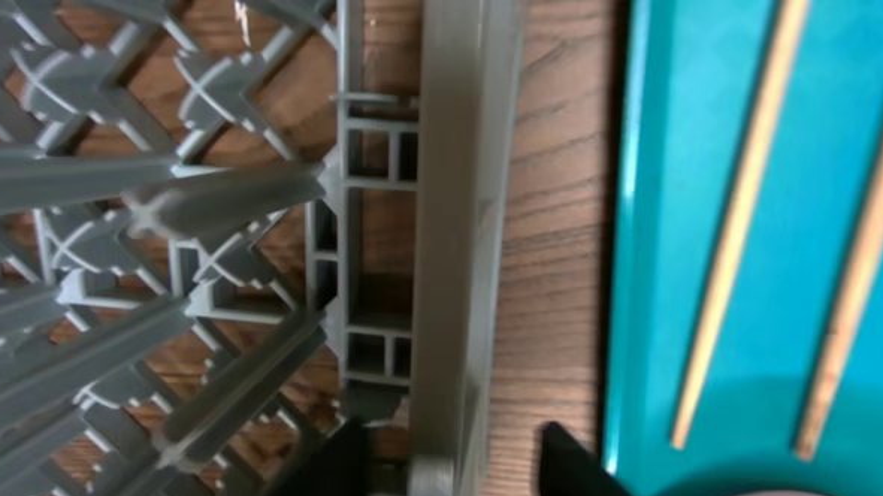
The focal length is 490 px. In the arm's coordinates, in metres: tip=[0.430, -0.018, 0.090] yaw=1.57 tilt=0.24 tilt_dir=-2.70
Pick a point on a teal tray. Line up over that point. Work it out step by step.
Teal tray: at (698, 38)
Spot straight below the gripper: (450, 442)
Gap right in the image ≈ 0.068 m
Gap up in the image ≈ 0.091 m
Image right, in the arm's axes = (cos(yaw), sin(yaw)) = (cos(1.57), sin(1.57)) = (0.001, 1.000)
Image up, in the arm's axes = (-sin(yaw), cos(yaw)) = (-1.000, 0.001)
Move = gap right × image right + gap up × image up = 0.068 × (0.001, 1.000) + 0.091 × (-1.000, 0.001) = (-0.091, 0.068) m
Goal = tip + move = (0.430, -0.018) + (-0.091, 0.068) = (0.339, 0.050) m
Length of the move = √((-0.091)² + 0.068²) = 0.114 m
Lined up already (within 0.02 m)? 0.114 ≥ 0.02, so no
